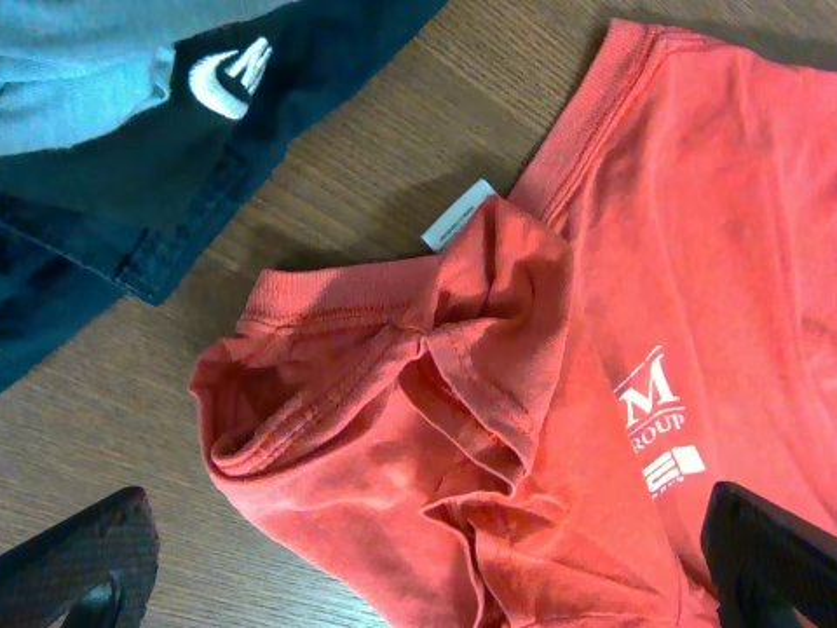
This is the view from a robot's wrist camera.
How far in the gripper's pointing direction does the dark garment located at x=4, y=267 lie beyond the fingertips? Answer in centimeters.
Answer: 7.4 centimeters
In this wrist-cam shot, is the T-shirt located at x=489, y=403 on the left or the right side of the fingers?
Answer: Right
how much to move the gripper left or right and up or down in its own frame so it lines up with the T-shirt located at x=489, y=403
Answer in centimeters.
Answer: Right by 1.9 centimeters and down by 3.6 centimeters
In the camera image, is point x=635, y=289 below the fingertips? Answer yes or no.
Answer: No
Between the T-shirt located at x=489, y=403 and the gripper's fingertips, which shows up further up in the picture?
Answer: The T-shirt located at x=489, y=403
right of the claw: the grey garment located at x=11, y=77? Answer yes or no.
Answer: No
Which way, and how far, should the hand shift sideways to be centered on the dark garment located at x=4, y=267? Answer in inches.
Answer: Left by 4.7 inches
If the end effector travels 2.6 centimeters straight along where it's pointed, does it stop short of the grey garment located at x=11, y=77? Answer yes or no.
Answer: Yes
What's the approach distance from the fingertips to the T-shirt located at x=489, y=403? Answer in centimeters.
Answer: 8.4 centimeters
